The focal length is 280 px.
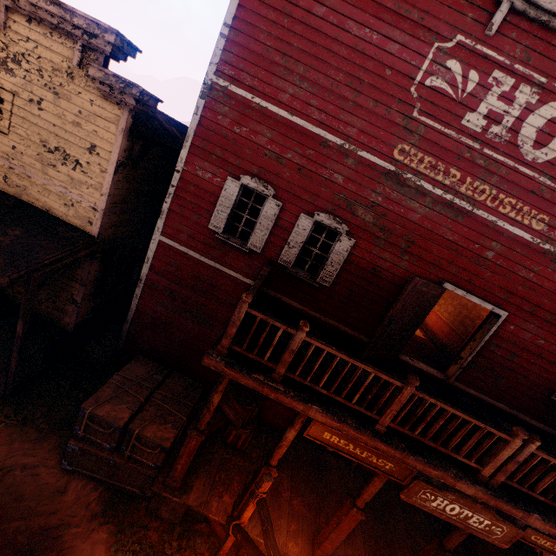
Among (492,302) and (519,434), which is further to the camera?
(492,302)

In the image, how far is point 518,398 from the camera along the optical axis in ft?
24.5

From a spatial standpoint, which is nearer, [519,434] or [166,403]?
[519,434]

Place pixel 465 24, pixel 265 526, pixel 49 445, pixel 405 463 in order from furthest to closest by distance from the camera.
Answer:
1. pixel 49 445
2. pixel 465 24
3. pixel 405 463
4. pixel 265 526

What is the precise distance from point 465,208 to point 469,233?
23.0 inches

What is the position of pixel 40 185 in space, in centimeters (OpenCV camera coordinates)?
(-628, -245, 735)

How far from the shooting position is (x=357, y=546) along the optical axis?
6.67 m

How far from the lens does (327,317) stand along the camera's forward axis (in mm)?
7512

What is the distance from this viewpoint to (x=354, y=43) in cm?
579

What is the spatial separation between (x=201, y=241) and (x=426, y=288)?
565 centimetres

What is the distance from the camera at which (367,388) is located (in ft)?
18.4

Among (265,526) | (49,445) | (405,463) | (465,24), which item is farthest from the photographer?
(49,445)

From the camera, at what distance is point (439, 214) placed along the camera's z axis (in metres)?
6.48

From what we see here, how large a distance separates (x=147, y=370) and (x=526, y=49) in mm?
11135

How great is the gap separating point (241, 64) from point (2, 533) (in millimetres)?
10376

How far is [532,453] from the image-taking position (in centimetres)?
627

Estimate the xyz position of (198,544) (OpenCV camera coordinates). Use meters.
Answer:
(-1.76, 5.90, 6.16)

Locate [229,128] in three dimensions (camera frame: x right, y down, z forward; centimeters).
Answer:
(-113, -351, 651)

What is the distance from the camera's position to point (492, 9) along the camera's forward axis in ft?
17.6

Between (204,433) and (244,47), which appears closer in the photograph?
(204,433)

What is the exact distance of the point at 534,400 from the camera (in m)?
7.45

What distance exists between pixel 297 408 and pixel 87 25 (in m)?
8.79

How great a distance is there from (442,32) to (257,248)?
19.3 feet
